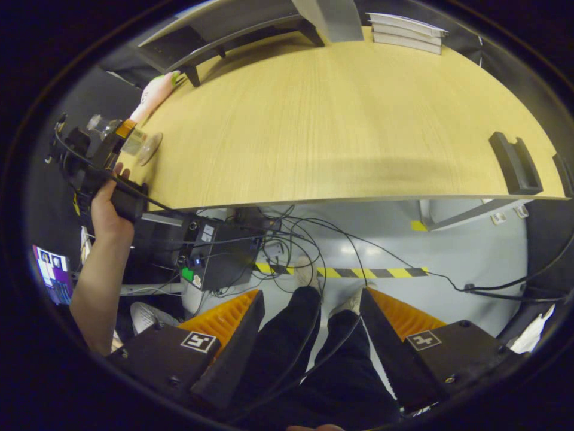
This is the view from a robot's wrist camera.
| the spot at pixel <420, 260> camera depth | 75.0 centimeters |
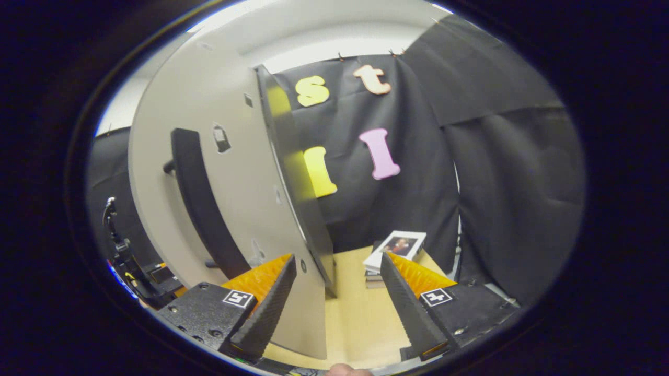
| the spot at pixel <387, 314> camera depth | 36.6 centimeters |
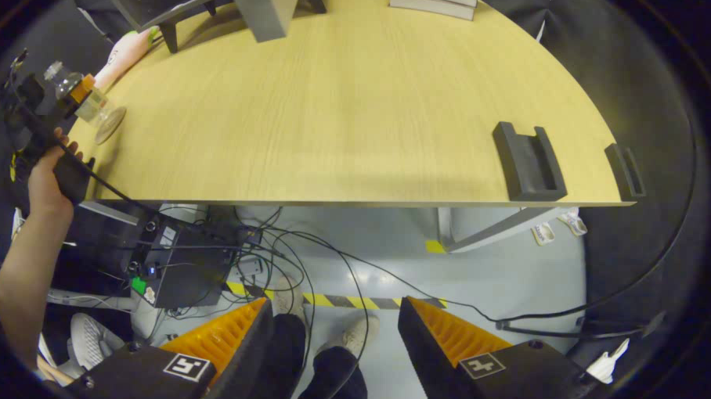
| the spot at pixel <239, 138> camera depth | 22.3 centimeters |
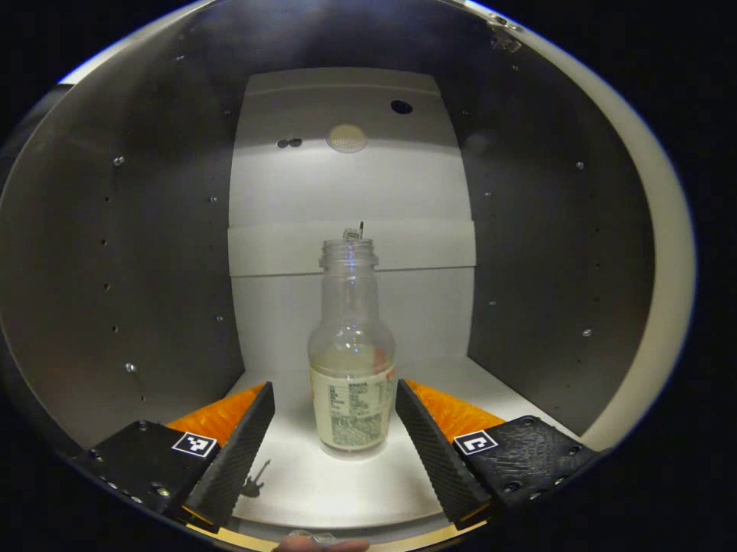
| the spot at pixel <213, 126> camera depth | 21.1 centimeters |
